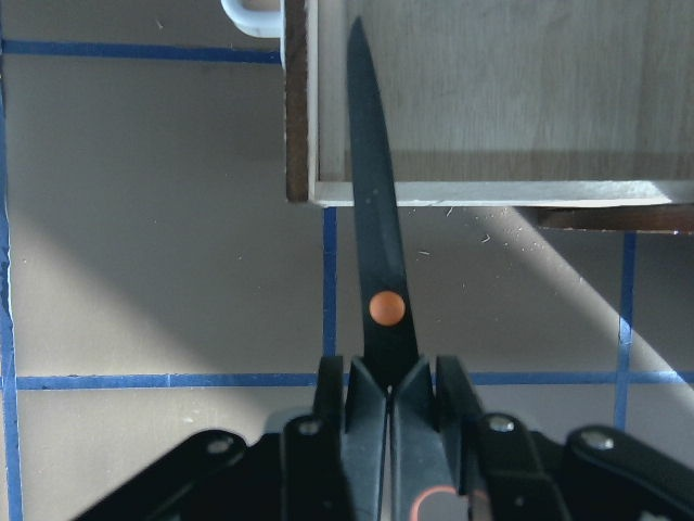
Depth difference? the point at 33,67 vs. the scissors at 374,250. Report lengths in centimetres.
21.0
How far is the scissors at 374,250 from the point at 33,67? Report lengths in centimetres.
34.0
is the point at 437,502 behind the point at 345,23 depth-wise
No.
how much farther is the point at 335,334 compared to the point at 466,71
Report lengths in centimetres.
12.4
Checking: how far is the point at 11,422 from my camera right now? Report lengths in centimetres.
37.5
I'd like to know the distance between the point at 437,100 and the point at 437,502. Report lengths in centimetres.
19.2
Measure the straight-line distance from the point at 466,71 to the point at 11,422. Report lengths in centimetres.
39.9
Please tell me the depth of the point at 437,100 as seen from the camera. Report lengths in centimetres.
26.4
